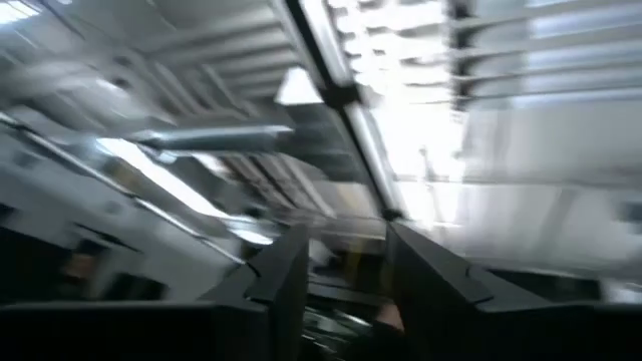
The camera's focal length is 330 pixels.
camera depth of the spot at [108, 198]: 448 centimeters.
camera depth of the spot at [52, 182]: 408 centimeters.
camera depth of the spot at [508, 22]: 134 centimeters.
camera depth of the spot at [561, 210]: 251 centimeters.
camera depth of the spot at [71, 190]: 421 centimeters.
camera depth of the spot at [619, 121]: 178 centimeters.
